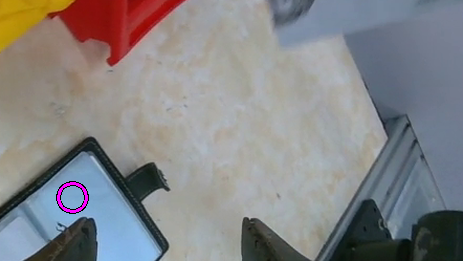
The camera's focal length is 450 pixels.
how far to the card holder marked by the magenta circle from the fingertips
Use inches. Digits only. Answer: 6.3
